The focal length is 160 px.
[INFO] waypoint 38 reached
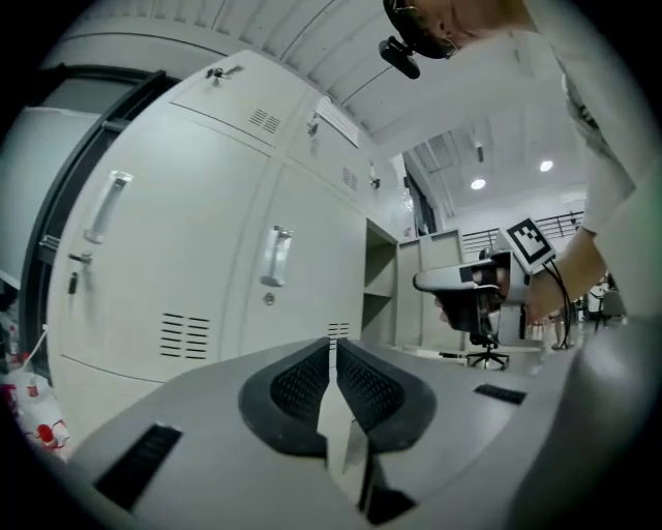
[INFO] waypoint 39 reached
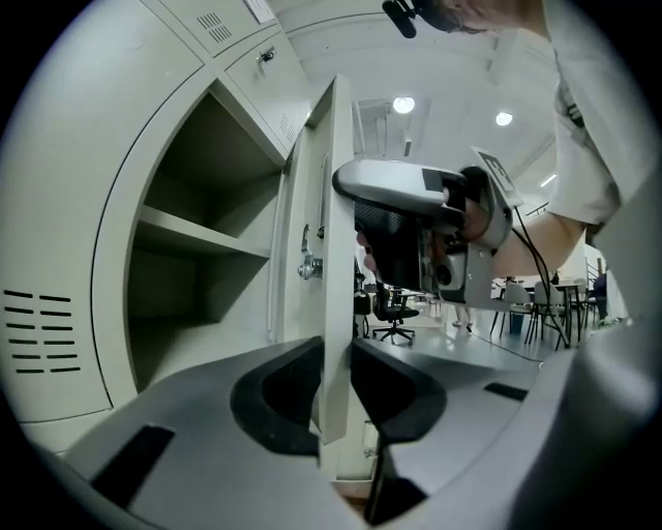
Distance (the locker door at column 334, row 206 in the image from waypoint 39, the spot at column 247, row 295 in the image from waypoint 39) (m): 0.357
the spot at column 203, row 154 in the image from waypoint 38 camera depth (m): 0.188
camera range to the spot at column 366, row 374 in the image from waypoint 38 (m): 0.074
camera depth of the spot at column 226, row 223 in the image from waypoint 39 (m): 0.424
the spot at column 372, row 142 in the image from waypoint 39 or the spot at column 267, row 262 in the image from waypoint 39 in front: spot at column 267, row 262 in the image from waypoint 39
